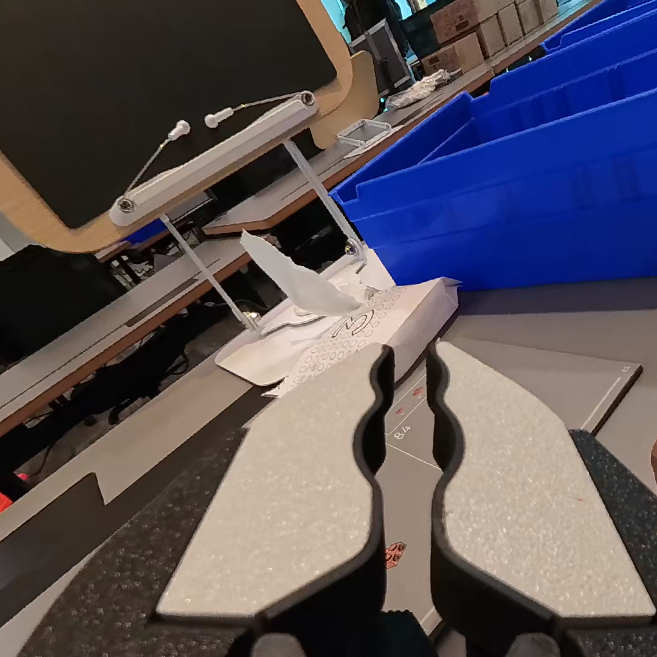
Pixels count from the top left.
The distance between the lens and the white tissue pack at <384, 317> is 33.3 cm.
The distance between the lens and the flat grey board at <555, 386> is 22.9 cm.
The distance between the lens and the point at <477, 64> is 244.5 cm.
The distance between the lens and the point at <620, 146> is 22.7 cm.
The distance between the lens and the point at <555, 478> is 7.5 cm.
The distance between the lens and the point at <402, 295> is 34.2 cm.
